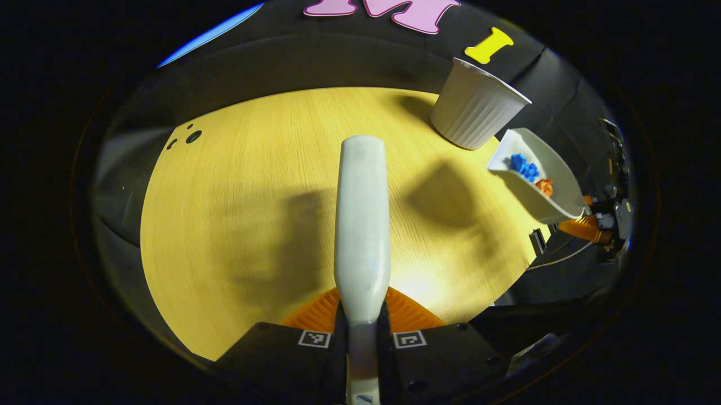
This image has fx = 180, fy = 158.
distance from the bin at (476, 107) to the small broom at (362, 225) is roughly 36.2cm
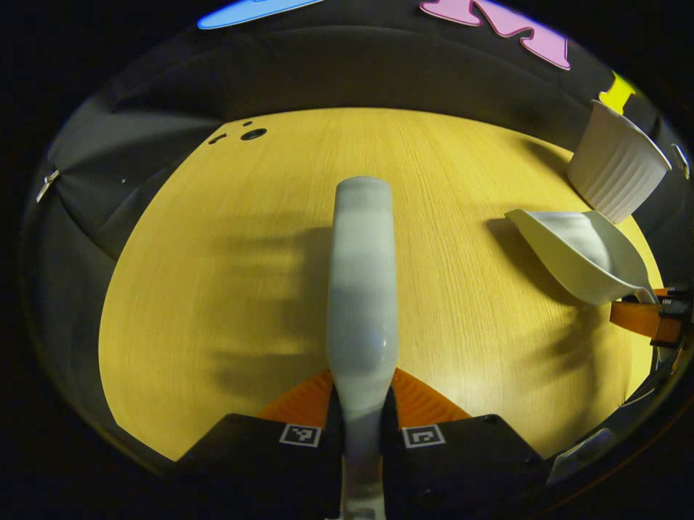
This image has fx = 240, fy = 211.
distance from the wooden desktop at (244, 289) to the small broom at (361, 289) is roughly 13.5cm
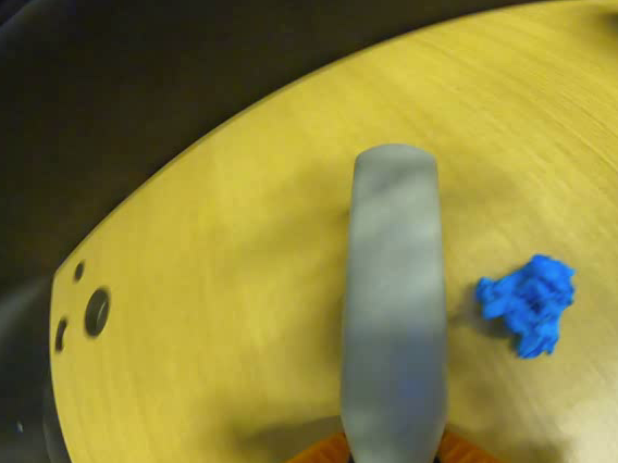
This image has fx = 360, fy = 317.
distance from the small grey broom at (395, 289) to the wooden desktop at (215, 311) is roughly 13.9cm
